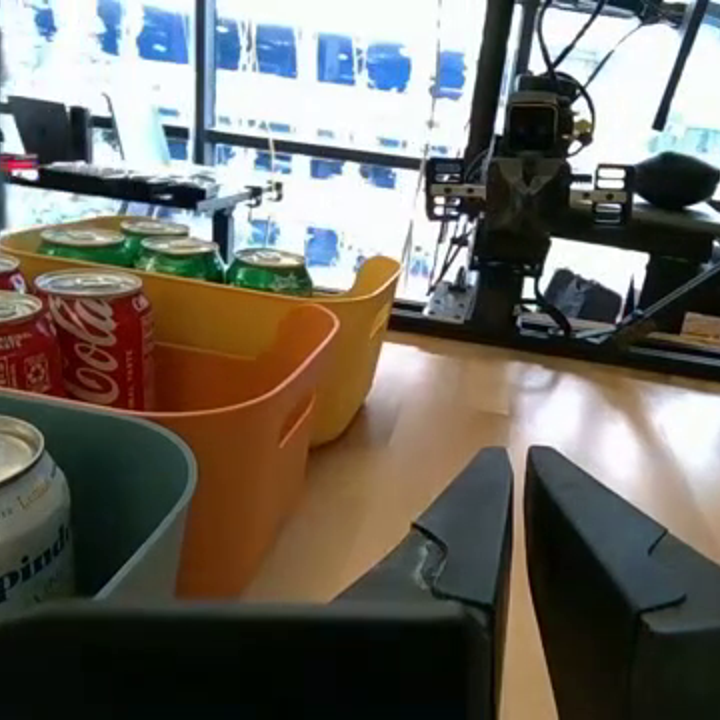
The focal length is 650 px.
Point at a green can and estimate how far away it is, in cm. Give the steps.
Location: (269, 271)
Edge pixels: (233, 264), (308, 276)
Size in the image = sqrt((308 - 233)^2 + (276 - 264)^2) = 76 px
True size ≈ 5.6 cm
Distance from the camera = focal length * true size / size in the image = 650 * 5.6 / 76 = 47.9 cm
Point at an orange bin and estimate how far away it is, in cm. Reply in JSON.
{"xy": [221, 423], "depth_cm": 26.9}
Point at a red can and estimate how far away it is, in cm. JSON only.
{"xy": [97, 301], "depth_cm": 34.9}
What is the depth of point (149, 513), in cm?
24.2
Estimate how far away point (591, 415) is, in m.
0.583
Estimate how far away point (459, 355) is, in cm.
68.7
